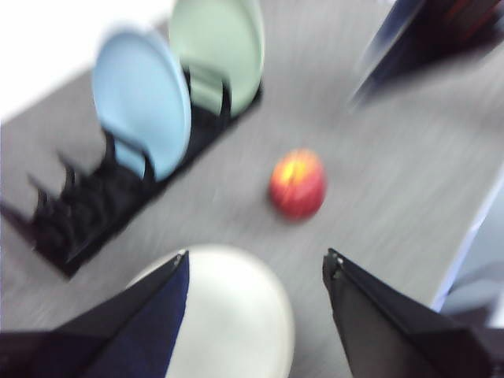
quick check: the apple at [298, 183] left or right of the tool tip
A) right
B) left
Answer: A
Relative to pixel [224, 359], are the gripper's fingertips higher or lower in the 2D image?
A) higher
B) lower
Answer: A
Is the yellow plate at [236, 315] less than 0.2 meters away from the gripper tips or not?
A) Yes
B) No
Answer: B
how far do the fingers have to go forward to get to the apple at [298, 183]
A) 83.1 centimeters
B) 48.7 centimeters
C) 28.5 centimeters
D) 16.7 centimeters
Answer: C
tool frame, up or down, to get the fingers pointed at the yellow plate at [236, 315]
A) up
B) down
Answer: B
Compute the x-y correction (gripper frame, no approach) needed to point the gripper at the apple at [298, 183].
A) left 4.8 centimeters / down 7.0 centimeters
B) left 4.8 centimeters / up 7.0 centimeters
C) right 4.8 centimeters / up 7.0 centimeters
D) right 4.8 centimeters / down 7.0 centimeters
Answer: D
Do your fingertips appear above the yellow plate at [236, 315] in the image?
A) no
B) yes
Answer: B
